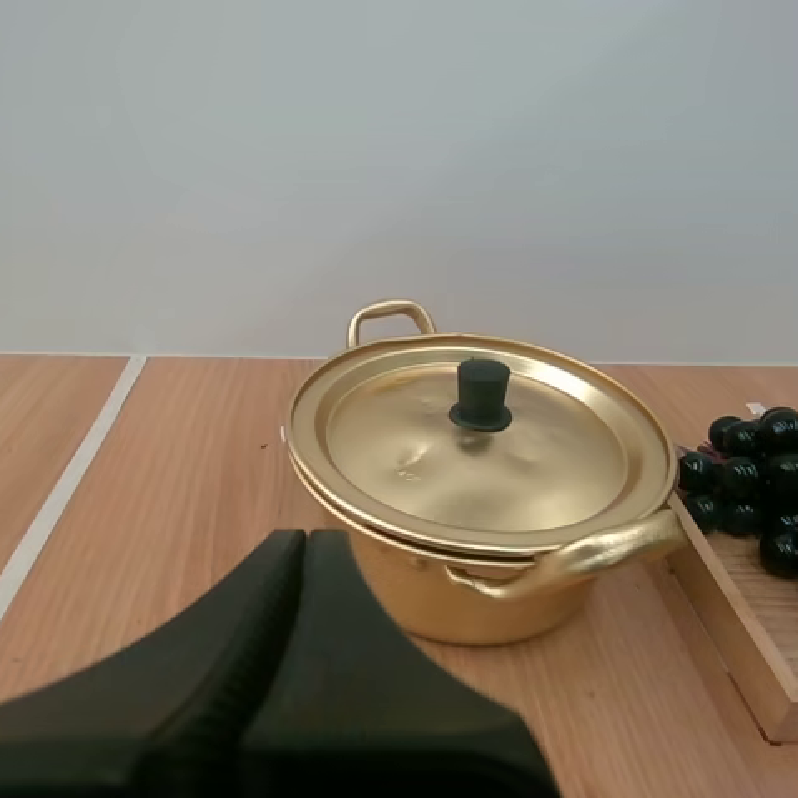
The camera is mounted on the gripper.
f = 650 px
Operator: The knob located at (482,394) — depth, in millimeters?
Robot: about 277 mm
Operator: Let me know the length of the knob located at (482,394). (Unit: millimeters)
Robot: about 31 mm
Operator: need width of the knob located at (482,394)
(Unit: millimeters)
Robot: about 21 mm
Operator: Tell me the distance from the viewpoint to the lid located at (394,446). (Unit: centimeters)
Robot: about 27.7 cm
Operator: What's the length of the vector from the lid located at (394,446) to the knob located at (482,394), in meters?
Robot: about 0.043 m
